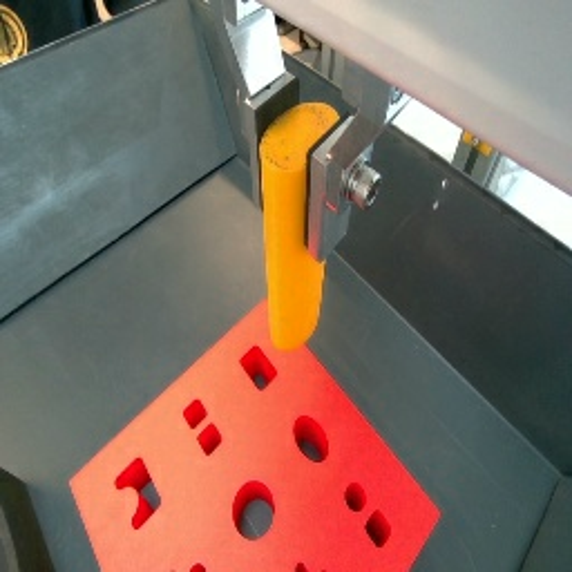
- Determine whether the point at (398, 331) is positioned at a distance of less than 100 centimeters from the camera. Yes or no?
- yes
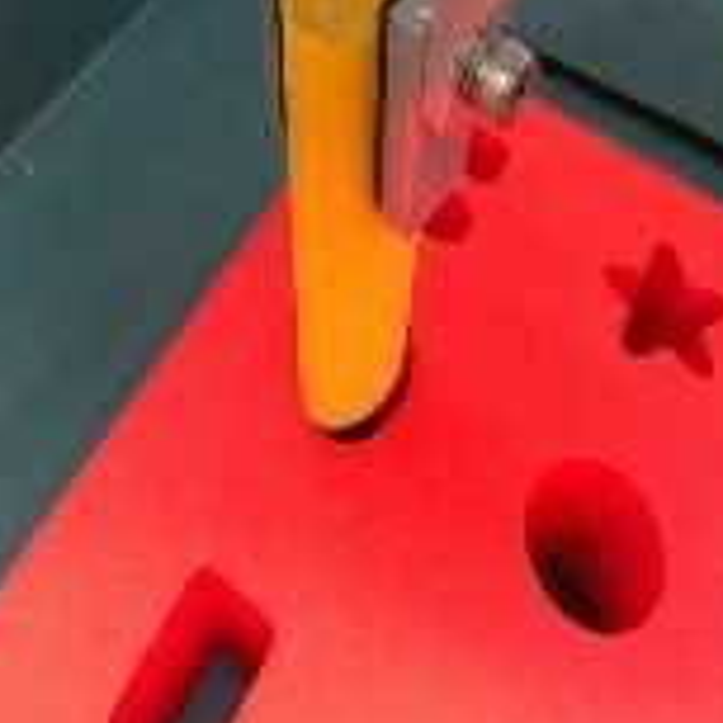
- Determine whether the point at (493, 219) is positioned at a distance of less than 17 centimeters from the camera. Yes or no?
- no
